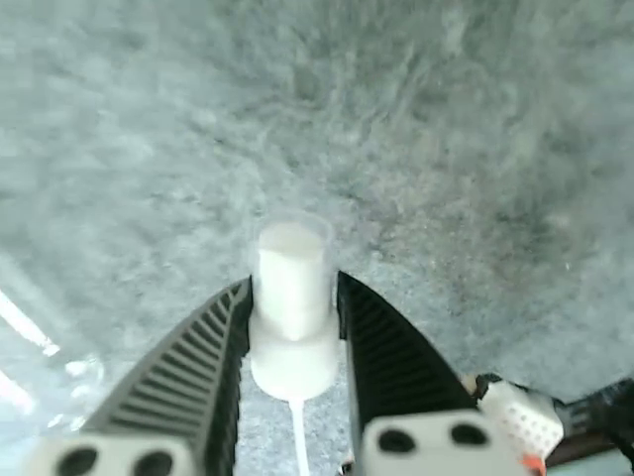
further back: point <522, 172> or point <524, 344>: point <524, 344>
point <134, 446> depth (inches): 2.9
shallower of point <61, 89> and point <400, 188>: point <61, 89>
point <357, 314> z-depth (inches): 4.6
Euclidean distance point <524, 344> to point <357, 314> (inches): 5.8
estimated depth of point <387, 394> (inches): 3.5
